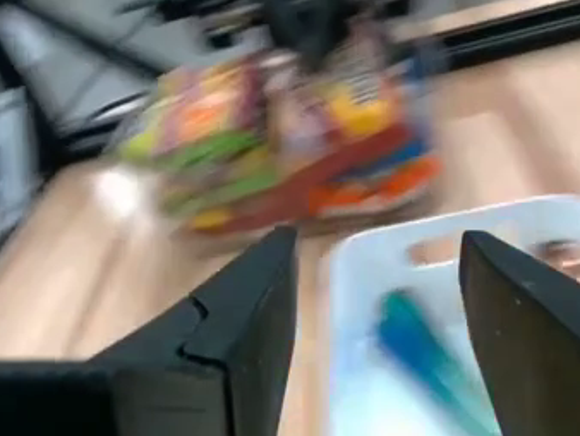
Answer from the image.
So is the white tray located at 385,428 left of the fingers, or right of them?
[1] right
[2] left
1
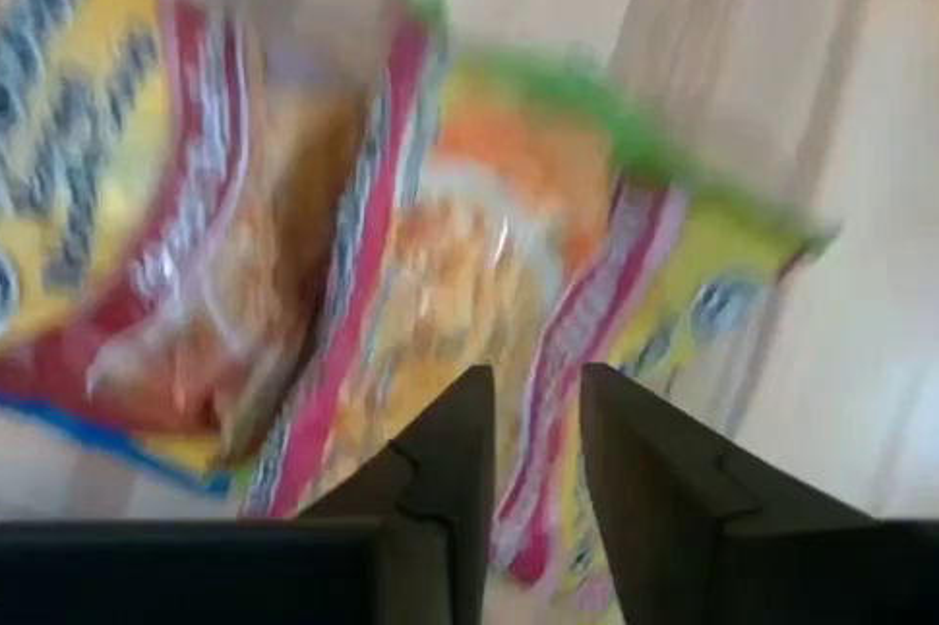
So is the packet located at 99,266 left of the fingers, or right of them?
[1] left
[2] right
1
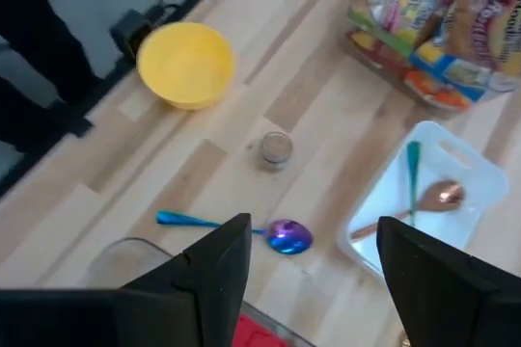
So is the copper spoon left of the fingers, or right of them?
[1] right
[2] left
1
